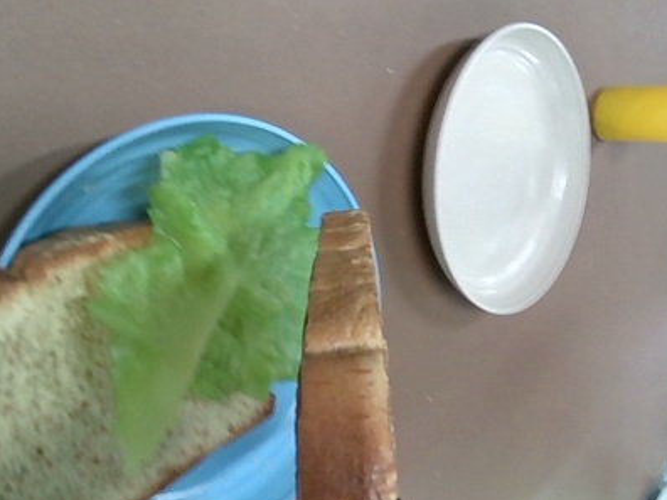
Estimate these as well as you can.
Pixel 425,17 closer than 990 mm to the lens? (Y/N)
Y
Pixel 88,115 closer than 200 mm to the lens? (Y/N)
N
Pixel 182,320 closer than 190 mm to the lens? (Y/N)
N
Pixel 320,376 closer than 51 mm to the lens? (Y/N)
N
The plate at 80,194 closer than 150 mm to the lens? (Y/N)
N
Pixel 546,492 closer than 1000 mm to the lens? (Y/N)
Y
